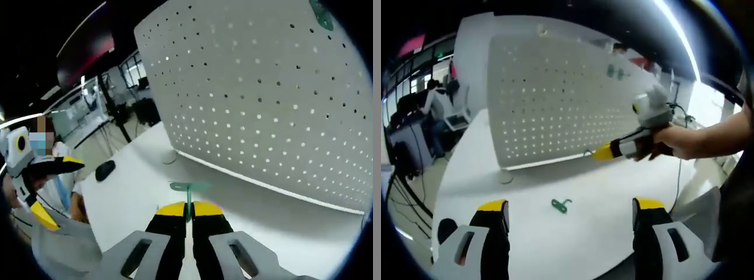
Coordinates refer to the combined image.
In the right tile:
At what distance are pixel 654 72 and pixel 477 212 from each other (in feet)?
17.752

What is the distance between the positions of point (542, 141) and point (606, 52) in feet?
1.113

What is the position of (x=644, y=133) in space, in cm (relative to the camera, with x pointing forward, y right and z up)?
(19.0, 13.3, 1.6)

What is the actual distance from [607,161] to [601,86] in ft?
0.884

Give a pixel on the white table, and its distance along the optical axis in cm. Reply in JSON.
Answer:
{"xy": [603, 192], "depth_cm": 31.7}

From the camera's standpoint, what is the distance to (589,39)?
7.484 ft

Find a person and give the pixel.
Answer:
(430, 99)

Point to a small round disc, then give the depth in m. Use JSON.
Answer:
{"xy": [504, 175], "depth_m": 0.324}

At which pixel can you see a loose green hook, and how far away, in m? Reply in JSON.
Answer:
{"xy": [560, 204], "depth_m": 0.254}

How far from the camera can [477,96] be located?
1.685 metres

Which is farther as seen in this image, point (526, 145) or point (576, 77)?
point (526, 145)

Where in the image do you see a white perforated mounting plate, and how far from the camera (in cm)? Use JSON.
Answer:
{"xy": [556, 99], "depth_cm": 31.0}

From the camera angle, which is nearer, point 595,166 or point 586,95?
point 586,95

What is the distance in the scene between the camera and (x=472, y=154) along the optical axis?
1.218ft

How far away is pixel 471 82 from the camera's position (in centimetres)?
157.0

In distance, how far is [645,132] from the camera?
0.622ft

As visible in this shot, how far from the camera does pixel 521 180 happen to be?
32.1 cm

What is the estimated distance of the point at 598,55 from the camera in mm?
289

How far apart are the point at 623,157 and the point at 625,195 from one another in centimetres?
20.6

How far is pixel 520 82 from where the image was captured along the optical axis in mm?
245

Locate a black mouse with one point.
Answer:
(446, 226)

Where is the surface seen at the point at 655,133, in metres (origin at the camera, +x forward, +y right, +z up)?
(0.179, 0.151, 0.017)

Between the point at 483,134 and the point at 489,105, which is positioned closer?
the point at 489,105
